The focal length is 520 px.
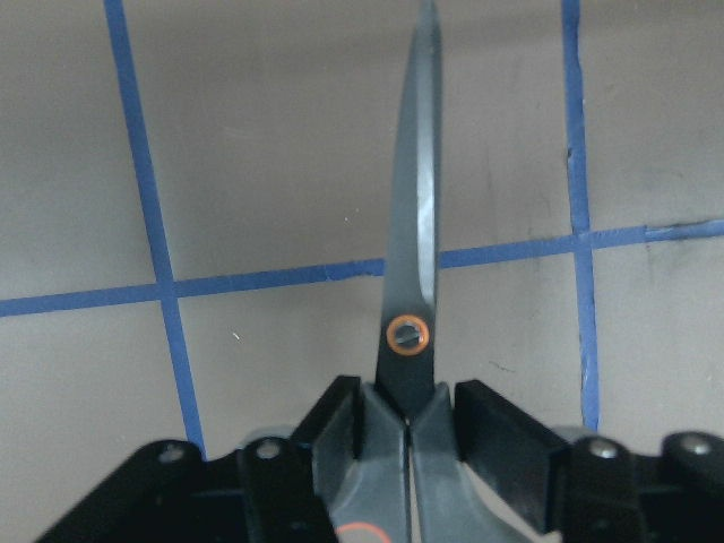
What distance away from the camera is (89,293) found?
289 millimetres

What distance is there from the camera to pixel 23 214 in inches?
11.19

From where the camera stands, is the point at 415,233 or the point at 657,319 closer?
the point at 415,233

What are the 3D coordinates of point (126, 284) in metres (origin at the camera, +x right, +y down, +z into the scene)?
(-0.133, 0.008, 0.288)

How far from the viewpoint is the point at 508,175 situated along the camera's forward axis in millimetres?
287

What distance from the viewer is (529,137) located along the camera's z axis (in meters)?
0.285

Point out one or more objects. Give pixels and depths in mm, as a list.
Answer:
- dark blades (412, 226): 139 mm

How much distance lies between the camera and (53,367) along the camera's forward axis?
0.292 m

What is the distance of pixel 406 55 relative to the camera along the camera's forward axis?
280 mm

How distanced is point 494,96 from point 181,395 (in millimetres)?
239

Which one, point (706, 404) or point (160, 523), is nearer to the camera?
point (160, 523)

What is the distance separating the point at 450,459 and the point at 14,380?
0.905 feet

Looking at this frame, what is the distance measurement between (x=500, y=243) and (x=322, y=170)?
0.106m

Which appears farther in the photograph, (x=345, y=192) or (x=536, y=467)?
(x=345, y=192)

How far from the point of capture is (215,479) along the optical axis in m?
0.102

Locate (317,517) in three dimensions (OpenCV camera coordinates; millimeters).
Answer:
(-8, 38, 81)

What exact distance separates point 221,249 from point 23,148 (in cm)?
11.9

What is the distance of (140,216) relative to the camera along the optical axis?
0.935ft
